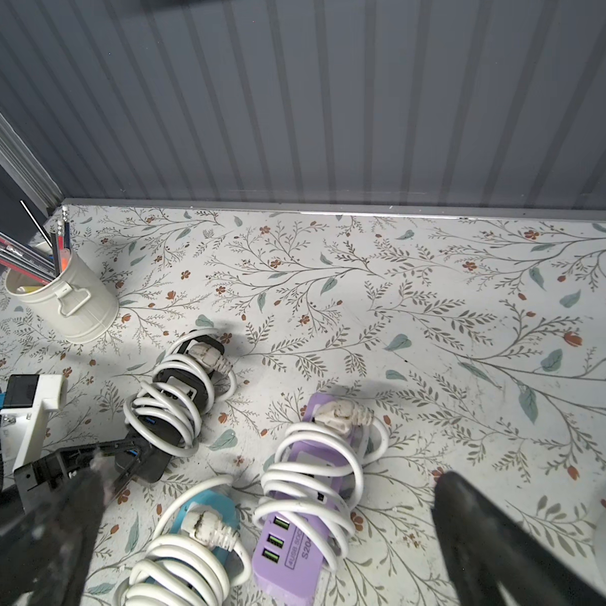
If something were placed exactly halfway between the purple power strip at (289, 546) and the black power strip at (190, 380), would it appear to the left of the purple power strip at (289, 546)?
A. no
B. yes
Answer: B
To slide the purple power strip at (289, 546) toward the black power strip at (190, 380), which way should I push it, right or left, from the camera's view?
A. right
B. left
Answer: B
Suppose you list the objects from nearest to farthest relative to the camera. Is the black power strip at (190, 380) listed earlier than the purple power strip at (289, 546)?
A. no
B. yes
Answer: A
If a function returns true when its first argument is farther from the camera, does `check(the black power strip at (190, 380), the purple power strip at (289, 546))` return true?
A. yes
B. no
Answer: A
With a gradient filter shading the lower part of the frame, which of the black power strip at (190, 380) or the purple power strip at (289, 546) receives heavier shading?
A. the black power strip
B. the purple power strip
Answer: B
